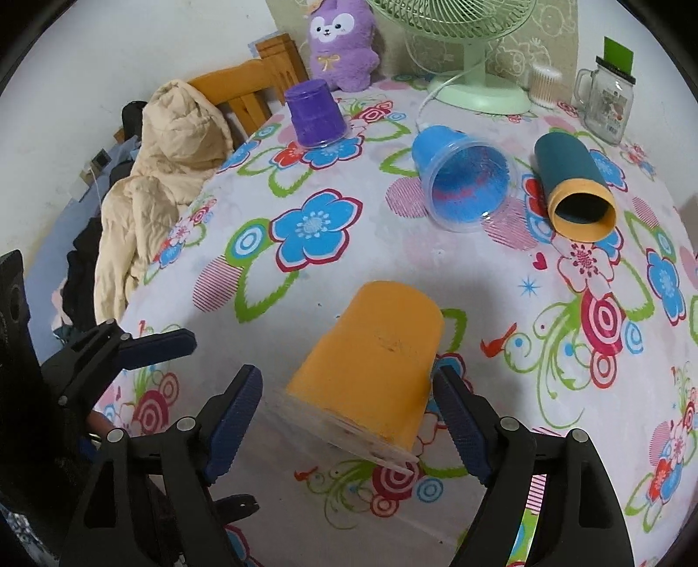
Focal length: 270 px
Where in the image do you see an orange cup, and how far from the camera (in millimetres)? [371, 366], 102 millimetres
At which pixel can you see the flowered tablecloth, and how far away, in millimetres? [436, 270], 186 millimetres
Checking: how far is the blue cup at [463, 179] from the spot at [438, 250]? ~80 millimetres
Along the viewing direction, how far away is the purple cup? ~256 millimetres
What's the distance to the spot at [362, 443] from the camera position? ~94 millimetres
